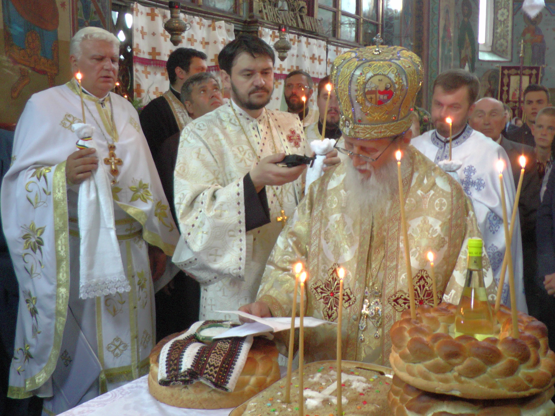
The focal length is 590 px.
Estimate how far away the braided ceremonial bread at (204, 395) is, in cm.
162.8
